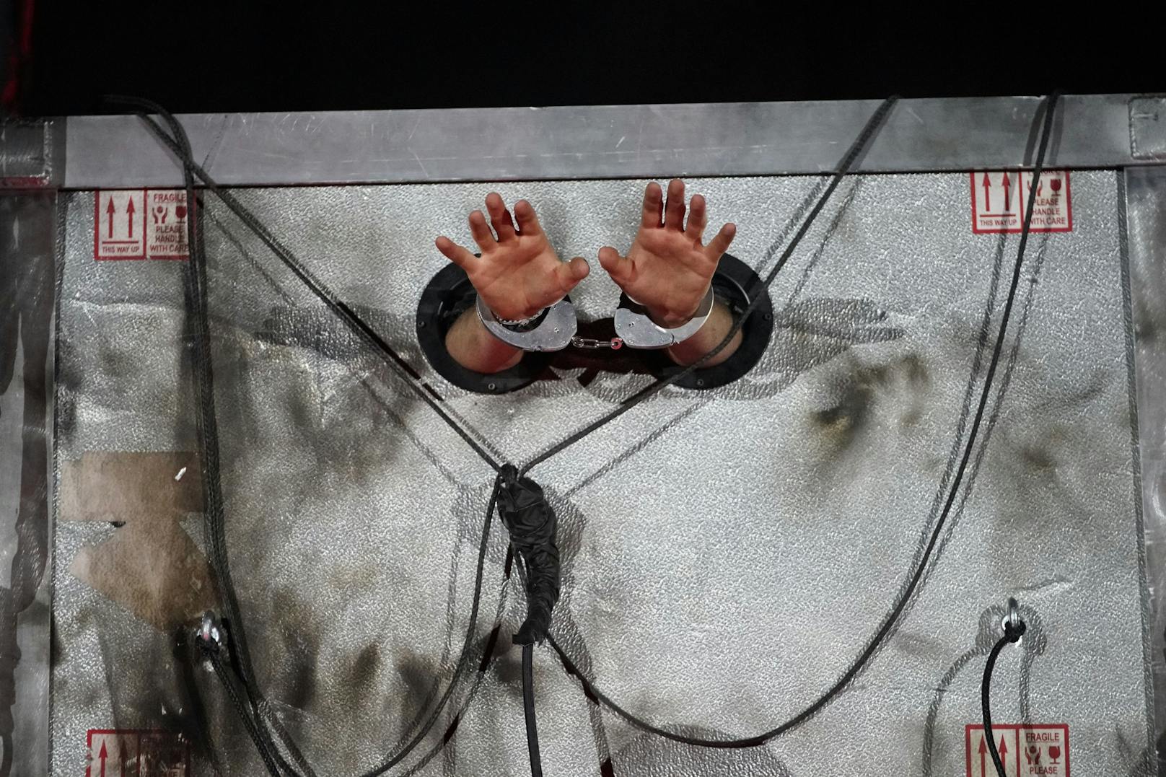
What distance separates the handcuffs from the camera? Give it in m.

1.60m.

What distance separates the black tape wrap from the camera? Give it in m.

1.58m.

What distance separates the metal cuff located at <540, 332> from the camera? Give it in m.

1.59m.

